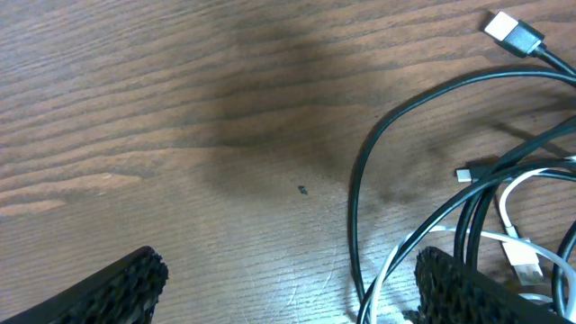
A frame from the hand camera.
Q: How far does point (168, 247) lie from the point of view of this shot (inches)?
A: 7.7 in
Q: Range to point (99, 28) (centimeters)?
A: 20.9 cm
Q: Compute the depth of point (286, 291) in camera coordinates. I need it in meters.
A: 0.187 m
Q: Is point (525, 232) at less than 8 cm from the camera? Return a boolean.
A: false
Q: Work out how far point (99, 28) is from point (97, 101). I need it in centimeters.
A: 5.4 cm
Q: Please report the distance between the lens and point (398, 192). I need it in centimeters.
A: 18.2 cm
